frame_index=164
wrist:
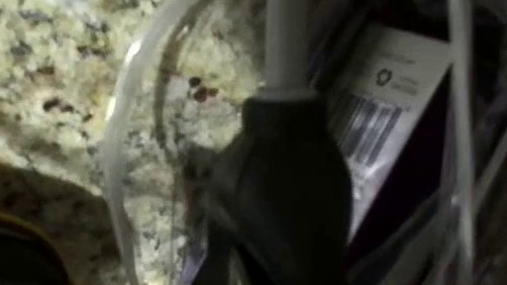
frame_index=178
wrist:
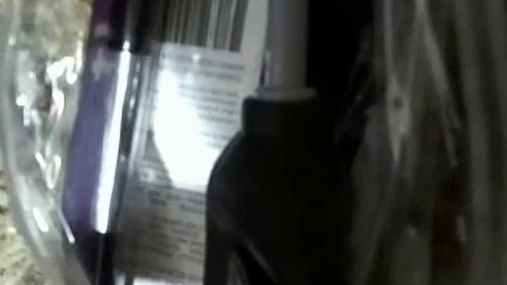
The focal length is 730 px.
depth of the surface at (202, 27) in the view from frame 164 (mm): 234
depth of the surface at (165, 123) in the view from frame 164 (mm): 236
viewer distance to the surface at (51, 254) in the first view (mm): 192
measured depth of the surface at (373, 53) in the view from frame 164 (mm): 234
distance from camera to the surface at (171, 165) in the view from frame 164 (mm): 241
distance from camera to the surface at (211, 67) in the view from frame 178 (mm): 173
